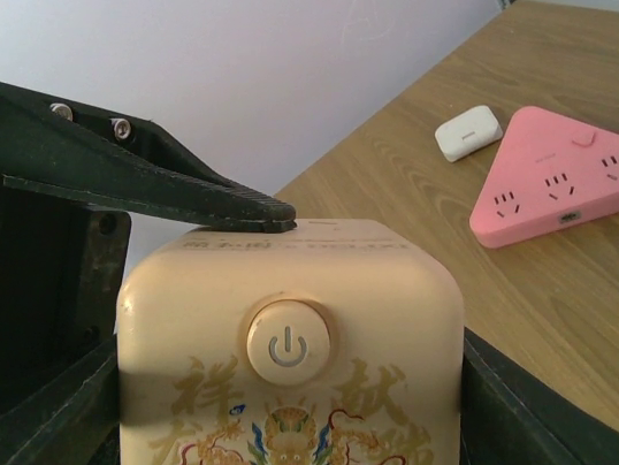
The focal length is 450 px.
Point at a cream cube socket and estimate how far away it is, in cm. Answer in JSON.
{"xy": [473, 129], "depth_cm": 49.1}
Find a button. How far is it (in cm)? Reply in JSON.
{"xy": [289, 343], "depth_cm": 6.8}
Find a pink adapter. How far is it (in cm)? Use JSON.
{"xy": [563, 173], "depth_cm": 36.5}
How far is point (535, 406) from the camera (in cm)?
6.1
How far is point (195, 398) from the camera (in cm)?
7.0
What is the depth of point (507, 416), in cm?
6.5
